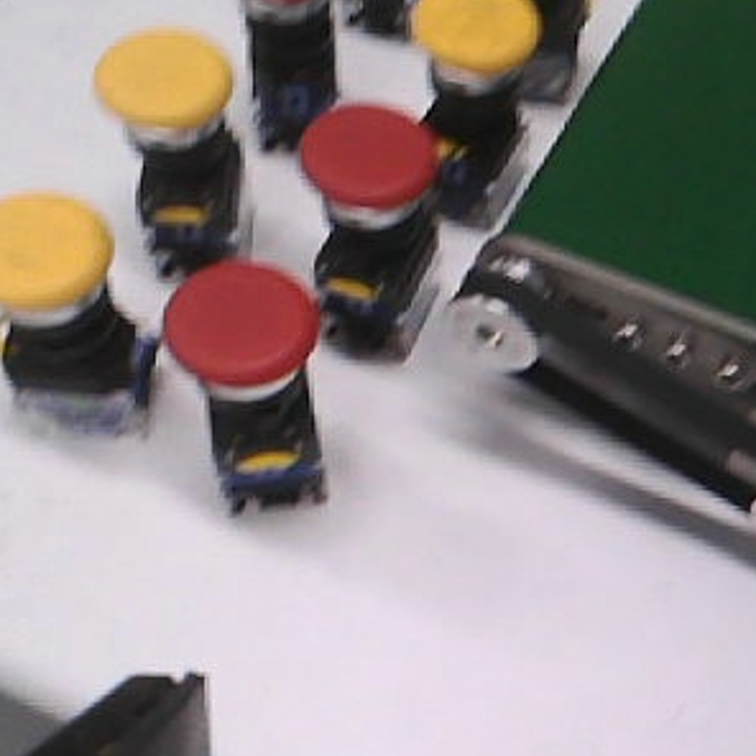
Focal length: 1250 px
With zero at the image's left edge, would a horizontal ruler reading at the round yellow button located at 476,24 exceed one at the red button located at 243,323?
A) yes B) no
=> A)
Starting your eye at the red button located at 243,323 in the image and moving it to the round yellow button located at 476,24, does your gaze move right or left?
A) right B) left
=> A)
